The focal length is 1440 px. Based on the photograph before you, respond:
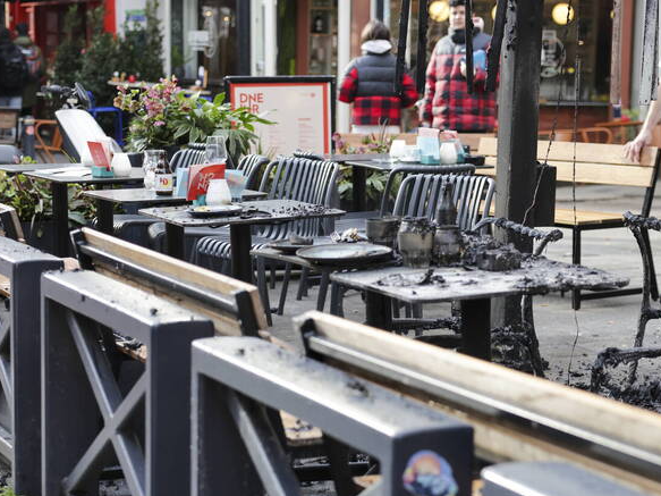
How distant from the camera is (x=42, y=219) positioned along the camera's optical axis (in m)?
8.59

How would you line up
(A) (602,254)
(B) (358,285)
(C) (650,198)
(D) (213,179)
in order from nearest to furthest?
(B) (358,285) → (D) (213,179) → (C) (650,198) → (A) (602,254)

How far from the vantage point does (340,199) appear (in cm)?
1001

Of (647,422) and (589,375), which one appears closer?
(647,422)

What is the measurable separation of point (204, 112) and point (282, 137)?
1.39 metres

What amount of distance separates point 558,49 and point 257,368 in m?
17.2

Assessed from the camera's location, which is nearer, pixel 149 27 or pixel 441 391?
pixel 441 391

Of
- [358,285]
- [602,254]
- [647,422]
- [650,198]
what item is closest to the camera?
[647,422]

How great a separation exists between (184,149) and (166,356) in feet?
20.1

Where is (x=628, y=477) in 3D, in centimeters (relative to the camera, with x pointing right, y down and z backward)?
(45, 34, -214)

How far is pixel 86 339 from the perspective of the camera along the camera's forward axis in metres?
4.01

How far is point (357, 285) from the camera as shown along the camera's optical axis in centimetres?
471

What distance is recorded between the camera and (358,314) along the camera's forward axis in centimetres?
861

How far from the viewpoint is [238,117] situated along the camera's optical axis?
33.8ft

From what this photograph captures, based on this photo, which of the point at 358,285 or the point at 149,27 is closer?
the point at 358,285

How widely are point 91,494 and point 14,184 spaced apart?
4.71m

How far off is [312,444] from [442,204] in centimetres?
196

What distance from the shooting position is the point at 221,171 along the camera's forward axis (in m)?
7.15

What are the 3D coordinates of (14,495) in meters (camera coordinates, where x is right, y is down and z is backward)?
(-1.04, 0.81, -4.70)

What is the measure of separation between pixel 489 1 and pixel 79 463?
16.3 m

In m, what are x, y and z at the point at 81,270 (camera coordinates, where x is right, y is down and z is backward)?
(-0.73, 0.07, -4.23)

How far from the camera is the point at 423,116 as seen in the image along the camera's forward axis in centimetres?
1267

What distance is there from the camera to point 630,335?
7757 mm
